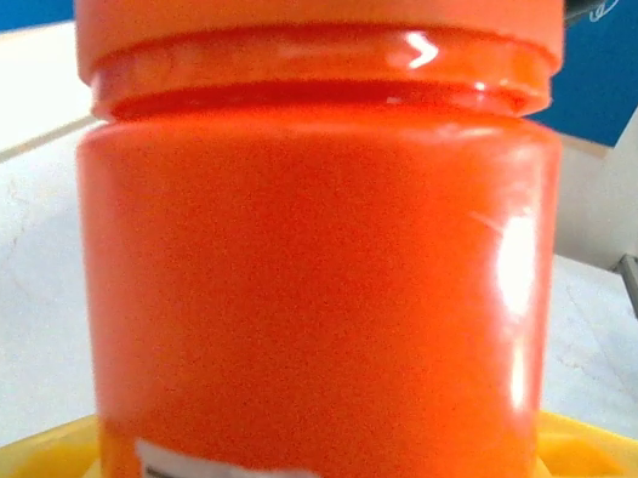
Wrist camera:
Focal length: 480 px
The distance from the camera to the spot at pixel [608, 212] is 60 centimetres.
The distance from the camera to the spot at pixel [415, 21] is 4 centimetres.
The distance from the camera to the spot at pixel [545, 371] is 41 centimetres.
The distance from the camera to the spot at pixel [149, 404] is 5 centimetres.
